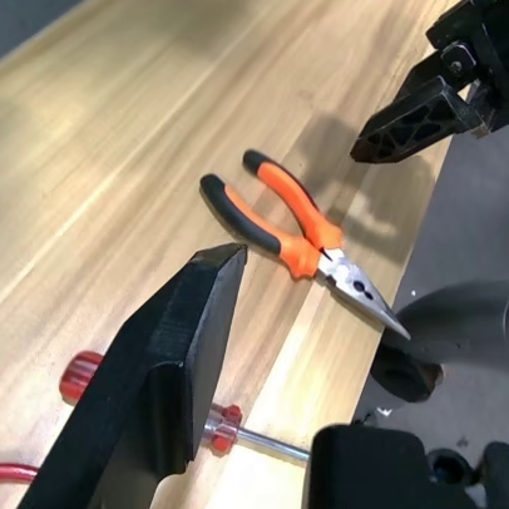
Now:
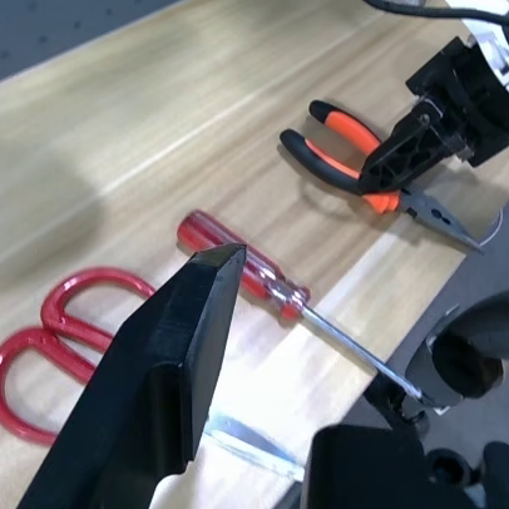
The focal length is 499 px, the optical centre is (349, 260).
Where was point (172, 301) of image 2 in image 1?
on the gripper
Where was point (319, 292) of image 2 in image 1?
[248, 399]
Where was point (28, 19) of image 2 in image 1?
out of view
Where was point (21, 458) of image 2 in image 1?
out of view
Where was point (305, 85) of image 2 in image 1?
[174, 146]
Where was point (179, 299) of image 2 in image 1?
on the gripper
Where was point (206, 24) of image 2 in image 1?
[33, 93]
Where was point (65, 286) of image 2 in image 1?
out of view
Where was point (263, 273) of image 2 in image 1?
hidden
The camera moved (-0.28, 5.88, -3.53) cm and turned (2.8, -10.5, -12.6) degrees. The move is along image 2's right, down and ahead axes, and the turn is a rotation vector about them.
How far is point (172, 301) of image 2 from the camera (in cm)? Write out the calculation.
Match in image 1: it moves with the camera, so can't triangulate
Depth ≈ 9.2 cm
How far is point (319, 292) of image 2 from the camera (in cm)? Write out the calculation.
Match in image 1: (248, 399)
Lens distortion: small
With the camera's turn undone = (248, 399) rotated by (-2.8, 10.5, 12.6) degrees = (309, 406)
Parallax in y = 406 - 292 = 114 px
Pixels from centre = 406 - 260 = 146 px
Depth = (focal length × move down - pixels from centre × move ahead) / parallax = (499 × 5.88 - 146 × (-3.53)) / 114 = (2934.12 - (-515.38)) / 114 = 3449.5 / 114 = 30.3 cm
